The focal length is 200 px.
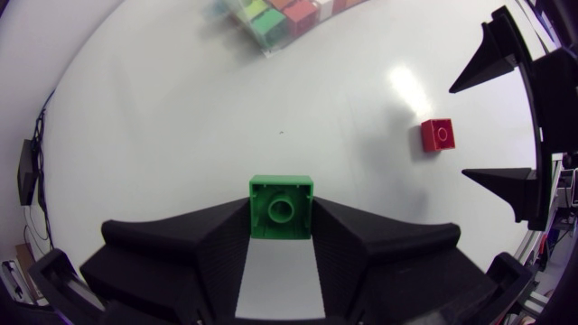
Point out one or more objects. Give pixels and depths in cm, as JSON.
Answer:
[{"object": "red brick", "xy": [437, 135], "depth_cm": 16.0}, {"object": "green duplo brick", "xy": [281, 208], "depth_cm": 10.2}]

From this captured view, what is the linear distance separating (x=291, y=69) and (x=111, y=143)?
0.261 m

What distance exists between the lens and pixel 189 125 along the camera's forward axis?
205 millimetres

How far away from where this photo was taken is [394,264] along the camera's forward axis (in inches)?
1.48

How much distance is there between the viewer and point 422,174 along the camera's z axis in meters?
0.175

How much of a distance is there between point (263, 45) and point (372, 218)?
7.47 inches

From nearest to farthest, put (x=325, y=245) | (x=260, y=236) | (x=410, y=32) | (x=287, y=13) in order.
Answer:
(x=325, y=245)
(x=260, y=236)
(x=287, y=13)
(x=410, y=32)

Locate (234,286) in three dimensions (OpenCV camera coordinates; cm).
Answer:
(-1.9, 5.7, 6.8)

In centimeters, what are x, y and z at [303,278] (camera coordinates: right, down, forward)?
(2.4, 13.3, 17.6)

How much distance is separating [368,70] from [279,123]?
110 millimetres

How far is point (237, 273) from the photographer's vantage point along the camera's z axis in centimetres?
7.5

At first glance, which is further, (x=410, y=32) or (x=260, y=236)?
(x=410, y=32)

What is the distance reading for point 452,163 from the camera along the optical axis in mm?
172

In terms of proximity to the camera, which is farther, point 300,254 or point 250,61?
point 250,61

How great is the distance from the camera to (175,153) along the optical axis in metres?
0.203

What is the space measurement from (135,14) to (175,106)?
250 millimetres

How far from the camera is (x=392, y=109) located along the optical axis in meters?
0.186

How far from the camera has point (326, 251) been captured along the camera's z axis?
7.1 centimetres
